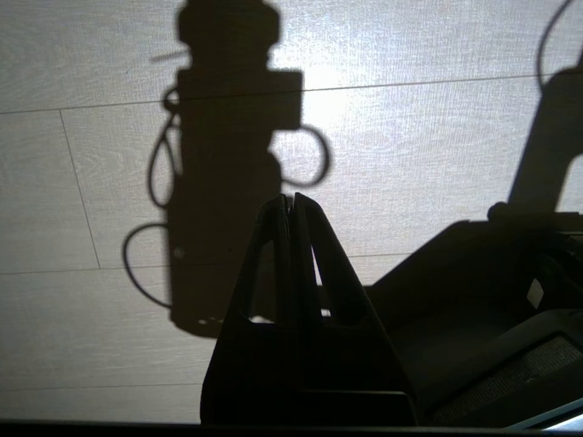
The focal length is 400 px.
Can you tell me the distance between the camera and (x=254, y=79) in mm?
410

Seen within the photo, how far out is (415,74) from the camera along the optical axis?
0.420 m

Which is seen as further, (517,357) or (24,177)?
(24,177)

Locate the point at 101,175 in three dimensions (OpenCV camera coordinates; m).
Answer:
(-0.220, -0.050, 0.437)

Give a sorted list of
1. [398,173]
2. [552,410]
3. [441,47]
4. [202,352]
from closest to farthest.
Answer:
[552,410] < [441,47] < [398,173] < [202,352]

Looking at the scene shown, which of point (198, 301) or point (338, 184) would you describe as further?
point (198, 301)

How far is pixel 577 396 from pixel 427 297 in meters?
0.259

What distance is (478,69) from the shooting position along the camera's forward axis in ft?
1.387

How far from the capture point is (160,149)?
430mm

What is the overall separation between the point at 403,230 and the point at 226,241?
21.3cm

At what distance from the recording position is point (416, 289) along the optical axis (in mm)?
521

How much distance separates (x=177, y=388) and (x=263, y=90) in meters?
0.439

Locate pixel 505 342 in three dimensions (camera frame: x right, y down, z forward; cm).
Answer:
(17.1, 10.0, 33.2)

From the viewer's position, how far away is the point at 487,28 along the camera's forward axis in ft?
1.338

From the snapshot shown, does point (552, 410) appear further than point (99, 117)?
No

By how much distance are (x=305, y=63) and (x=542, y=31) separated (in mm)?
233

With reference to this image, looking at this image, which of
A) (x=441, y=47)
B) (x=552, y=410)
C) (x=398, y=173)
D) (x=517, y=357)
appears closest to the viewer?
(x=552, y=410)

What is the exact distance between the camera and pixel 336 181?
0.460 metres

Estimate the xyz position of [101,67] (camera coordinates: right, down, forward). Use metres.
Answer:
(-0.198, -0.157, 0.394)

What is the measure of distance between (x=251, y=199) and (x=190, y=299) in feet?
0.534

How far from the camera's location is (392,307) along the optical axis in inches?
20.86

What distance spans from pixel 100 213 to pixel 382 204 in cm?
33.5

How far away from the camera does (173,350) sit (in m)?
0.540
